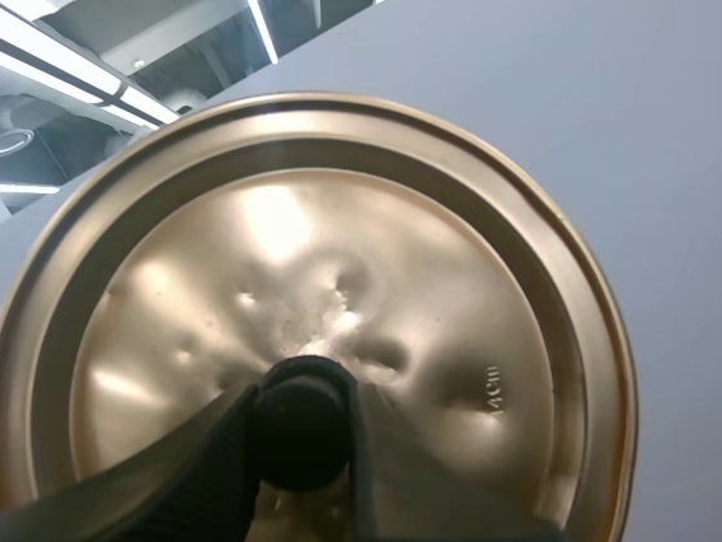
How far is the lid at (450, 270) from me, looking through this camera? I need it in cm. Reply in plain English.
Looking through the camera, the lid at (450, 270) is about 14.1 cm away.
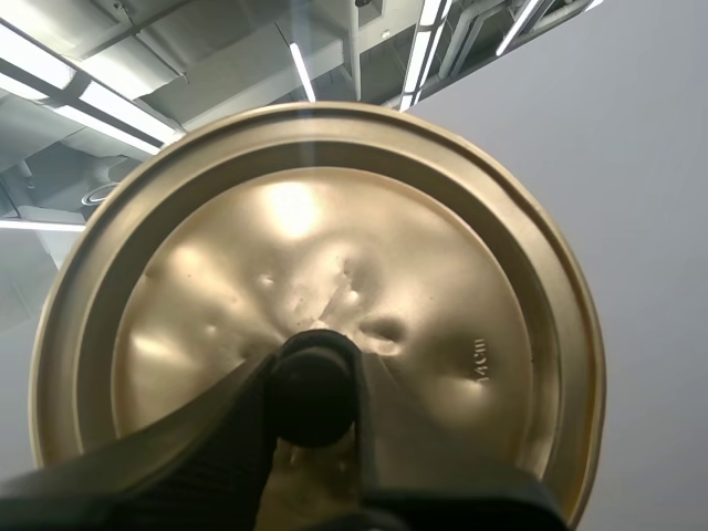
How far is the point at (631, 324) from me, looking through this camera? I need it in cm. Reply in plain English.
Looking through the camera, the point at (631, 324) is about 33.8 cm away.
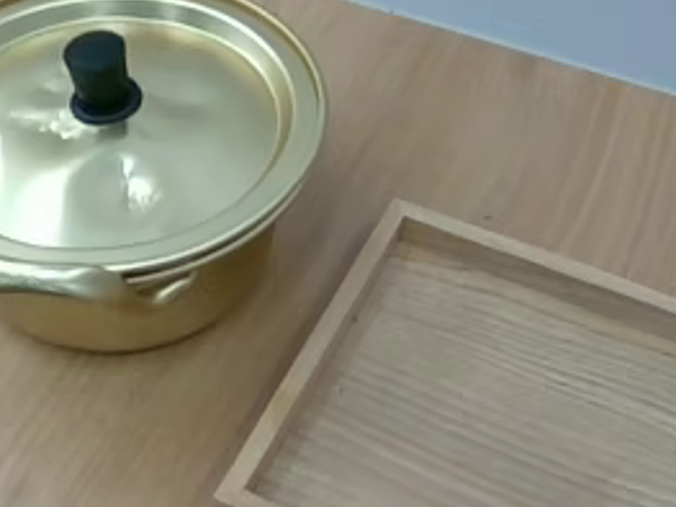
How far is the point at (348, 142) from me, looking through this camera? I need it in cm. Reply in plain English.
Looking through the camera, the point at (348, 142) is about 48.9 cm away.
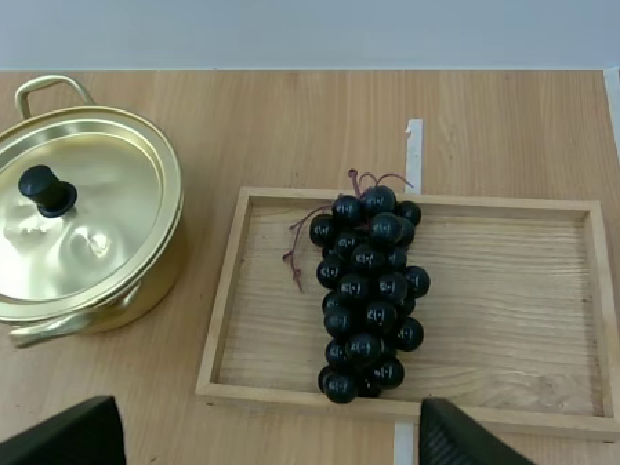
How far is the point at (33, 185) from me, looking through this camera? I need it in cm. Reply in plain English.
Looking through the camera, the point at (33, 185) is about 33.8 cm away.
